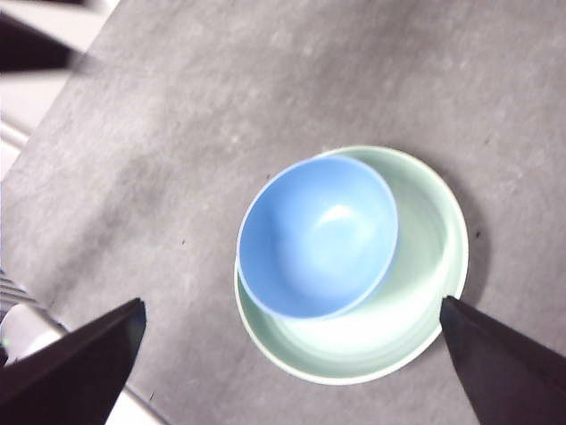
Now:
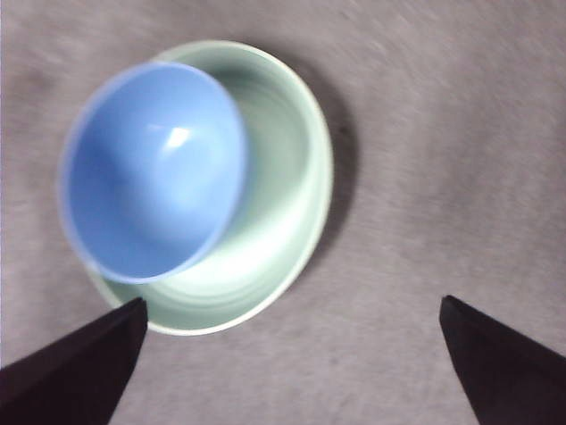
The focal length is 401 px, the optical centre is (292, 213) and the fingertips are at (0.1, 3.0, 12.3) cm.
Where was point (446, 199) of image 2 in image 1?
out of view
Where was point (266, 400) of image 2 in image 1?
out of view
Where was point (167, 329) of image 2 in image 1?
[288, 368]
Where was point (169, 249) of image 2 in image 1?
[306, 303]
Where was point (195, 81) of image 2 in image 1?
[358, 172]
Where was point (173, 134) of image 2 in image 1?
[330, 211]
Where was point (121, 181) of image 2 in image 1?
[279, 240]
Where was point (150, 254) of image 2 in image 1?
[290, 301]
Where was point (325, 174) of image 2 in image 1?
[462, 266]
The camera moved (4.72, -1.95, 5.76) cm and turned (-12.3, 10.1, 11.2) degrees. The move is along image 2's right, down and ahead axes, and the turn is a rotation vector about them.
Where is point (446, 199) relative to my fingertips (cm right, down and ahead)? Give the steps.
Same point in image 1: out of view, so can't triangulate
Depth ~ 24.2 cm
Right of the camera = (x - centre x) * depth / focal length = (446 - 292) * 24.2 / 401 = 9.3 cm
Down from the camera = (y - centre y) * depth / focal length = (199 - 213) * 24.2 / 401 = -0.8 cm
From the fingertips = (right, down, depth) - fingertips = (9.3, -0.8, 24.2) - (0.1, 3.0, 12.3) = (9.2, -3.8, 11.9) cm
Between the fingers? no
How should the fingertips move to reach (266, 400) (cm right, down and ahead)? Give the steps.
Same point in image 1: out of view, so can't triangulate
Depth ~ 26.8 cm
Right of the camera = (x - centre x) * depth / focal length = (266 - 292) * 26.8 / 401 = -1.7 cm
Down from the camera = (y - centre y) * depth / focal length = (400 - 213) * 26.8 / 401 = 12.5 cm
From the fingertips = (right, down, depth) - fingertips = (-1.7, 12.5, 26.8) - (0.1, 3.0, 12.3) = (-1.8, 9.5, 14.5) cm
Between the fingers? no
